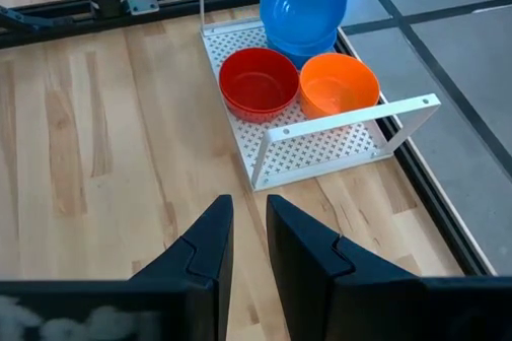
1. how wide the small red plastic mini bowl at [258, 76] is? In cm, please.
about 11.5 cm
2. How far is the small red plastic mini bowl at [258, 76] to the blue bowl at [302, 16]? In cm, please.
about 11.8 cm
